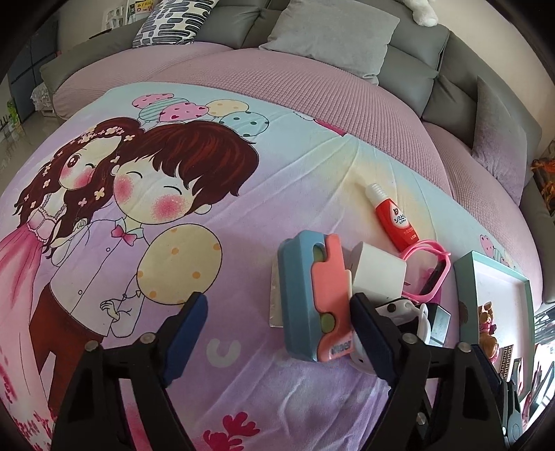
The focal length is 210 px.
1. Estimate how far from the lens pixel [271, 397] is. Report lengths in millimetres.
107 millimetres.
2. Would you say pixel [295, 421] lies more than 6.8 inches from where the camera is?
No.
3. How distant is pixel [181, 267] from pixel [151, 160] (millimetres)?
115 millimetres.
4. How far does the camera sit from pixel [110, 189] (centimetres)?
15.1 centimetres.
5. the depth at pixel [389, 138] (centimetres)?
31.1 centimetres.
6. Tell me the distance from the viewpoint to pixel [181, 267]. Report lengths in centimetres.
13.8 centimetres.
